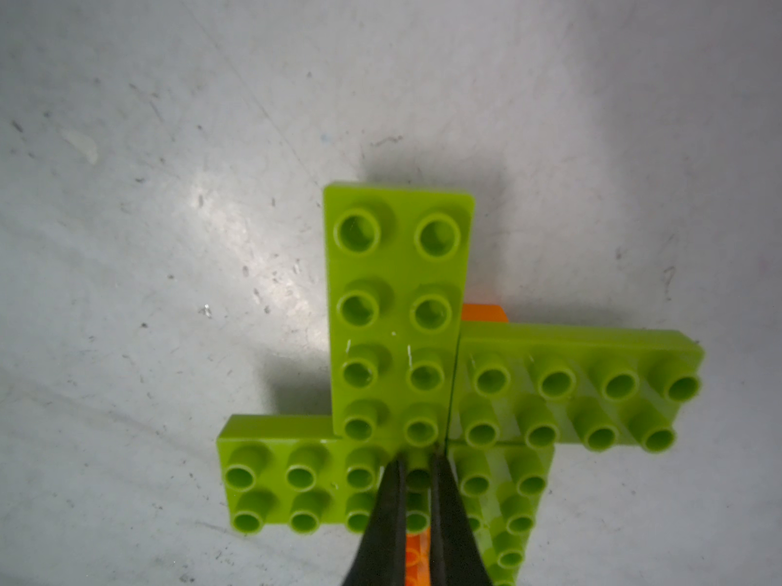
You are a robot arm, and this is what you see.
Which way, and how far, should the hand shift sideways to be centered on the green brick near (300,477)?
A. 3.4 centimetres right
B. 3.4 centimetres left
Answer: B. 3.4 centimetres left
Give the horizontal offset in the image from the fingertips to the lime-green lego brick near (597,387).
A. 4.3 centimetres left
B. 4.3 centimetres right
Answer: B. 4.3 centimetres right
